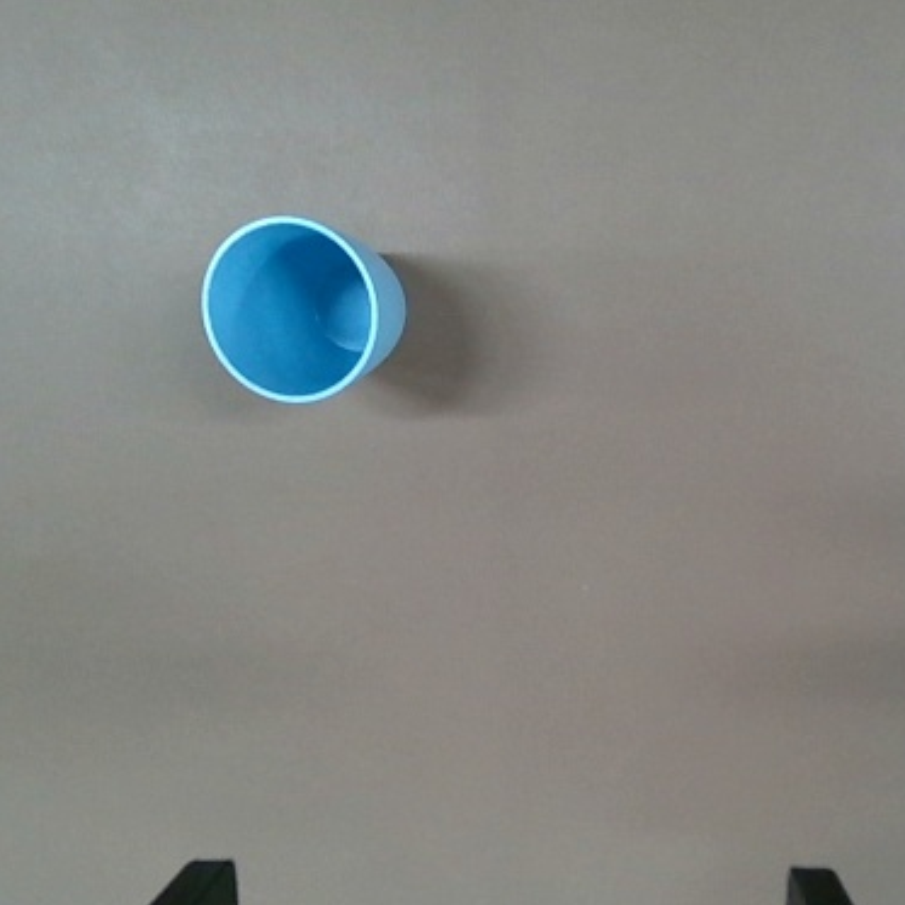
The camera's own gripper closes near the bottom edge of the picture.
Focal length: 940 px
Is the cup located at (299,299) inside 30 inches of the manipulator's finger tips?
Yep
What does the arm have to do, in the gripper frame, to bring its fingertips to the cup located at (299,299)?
Left: 5.3 inches; up: 5.9 inches; forward: 13.7 inches
